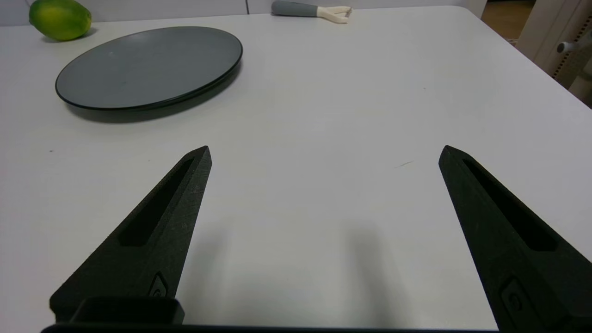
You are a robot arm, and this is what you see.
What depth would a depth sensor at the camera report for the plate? 15.5 inches.
